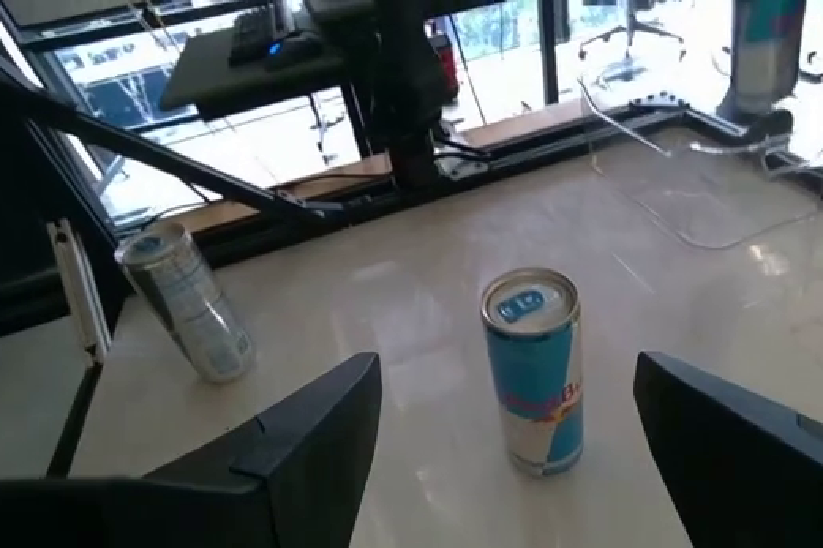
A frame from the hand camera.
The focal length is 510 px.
The blue can seen at (531, 297) has a width of 47 mm.
In this image, the depth of the blue can seen at (531, 297) is roughly 270 mm.
